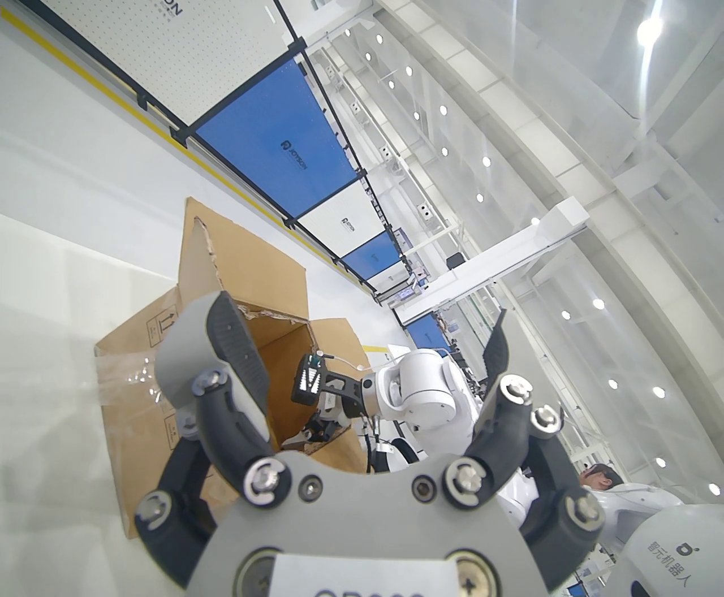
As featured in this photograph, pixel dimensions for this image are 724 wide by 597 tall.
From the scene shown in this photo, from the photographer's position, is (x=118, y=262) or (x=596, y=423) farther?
(x=596, y=423)

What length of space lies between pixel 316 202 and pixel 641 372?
9.740m

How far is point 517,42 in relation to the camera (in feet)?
22.190

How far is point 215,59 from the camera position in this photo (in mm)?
1694

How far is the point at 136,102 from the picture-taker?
168.5 centimetres

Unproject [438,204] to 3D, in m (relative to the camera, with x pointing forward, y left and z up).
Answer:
(9.084, -2.363, 3.177)

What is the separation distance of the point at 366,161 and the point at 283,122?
6527 millimetres

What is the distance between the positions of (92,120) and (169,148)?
22.88 inches

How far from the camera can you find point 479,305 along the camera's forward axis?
872.8 cm

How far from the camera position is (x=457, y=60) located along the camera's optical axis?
791.3 cm

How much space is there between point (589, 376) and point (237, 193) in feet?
34.875

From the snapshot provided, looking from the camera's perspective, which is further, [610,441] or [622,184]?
[610,441]

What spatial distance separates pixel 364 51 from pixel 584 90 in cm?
721.8

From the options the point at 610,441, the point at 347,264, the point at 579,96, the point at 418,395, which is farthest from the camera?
the point at 610,441

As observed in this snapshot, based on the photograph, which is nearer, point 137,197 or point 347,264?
point 137,197

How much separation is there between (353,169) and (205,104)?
1585 millimetres

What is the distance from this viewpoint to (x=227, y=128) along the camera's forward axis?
6.965 ft

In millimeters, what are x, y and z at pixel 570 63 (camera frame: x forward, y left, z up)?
(6068, -5026, 5858)

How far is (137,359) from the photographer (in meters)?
0.304

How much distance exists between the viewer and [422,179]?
9135 millimetres

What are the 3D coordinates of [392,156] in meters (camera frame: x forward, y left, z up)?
(8.578, -0.790, 4.563)

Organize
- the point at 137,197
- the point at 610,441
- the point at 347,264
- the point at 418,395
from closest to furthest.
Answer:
the point at 418,395
the point at 137,197
the point at 347,264
the point at 610,441

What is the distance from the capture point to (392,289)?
700.4cm
